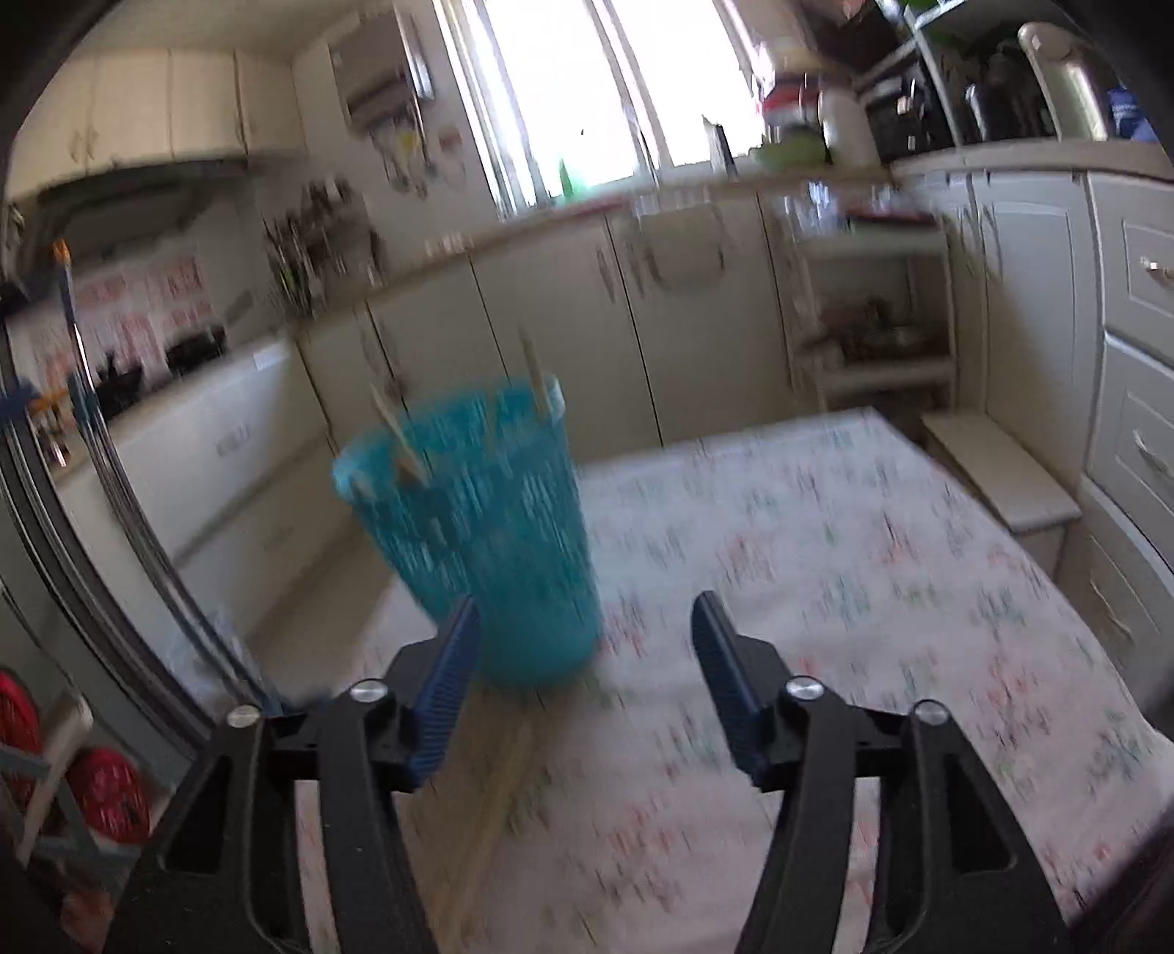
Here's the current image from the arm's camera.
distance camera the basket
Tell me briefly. About 19.5 cm.
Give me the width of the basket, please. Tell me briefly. roughly 10.6 cm
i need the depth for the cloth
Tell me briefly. Approximately 25.2 cm.
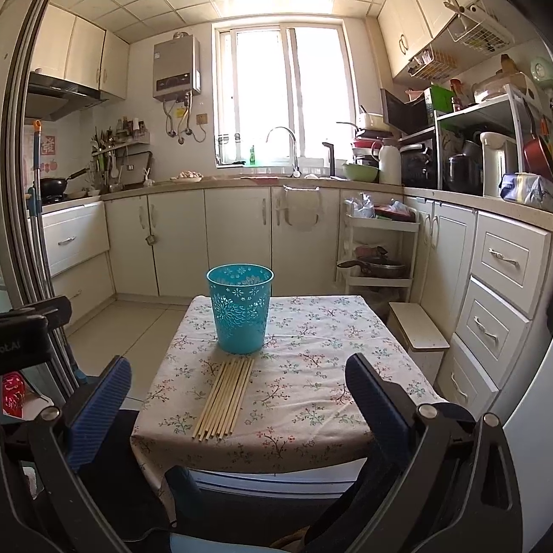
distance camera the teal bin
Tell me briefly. About 47.9 cm.
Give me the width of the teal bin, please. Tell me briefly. roughly 11.1 cm
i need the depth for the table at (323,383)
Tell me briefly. Approximately 42.5 cm.
